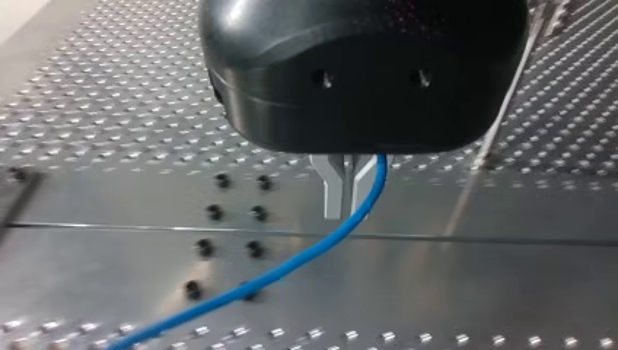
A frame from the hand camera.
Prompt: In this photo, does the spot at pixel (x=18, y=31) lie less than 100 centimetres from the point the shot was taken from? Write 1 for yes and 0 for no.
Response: 1

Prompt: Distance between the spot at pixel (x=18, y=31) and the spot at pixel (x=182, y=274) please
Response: 38.7 centimetres

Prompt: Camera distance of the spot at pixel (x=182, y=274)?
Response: 26.3 centimetres

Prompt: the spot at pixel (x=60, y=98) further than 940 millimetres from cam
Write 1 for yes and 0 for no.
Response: 0

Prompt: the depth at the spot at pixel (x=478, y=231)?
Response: 29.7 centimetres

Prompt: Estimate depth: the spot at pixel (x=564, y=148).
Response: 36.5 centimetres

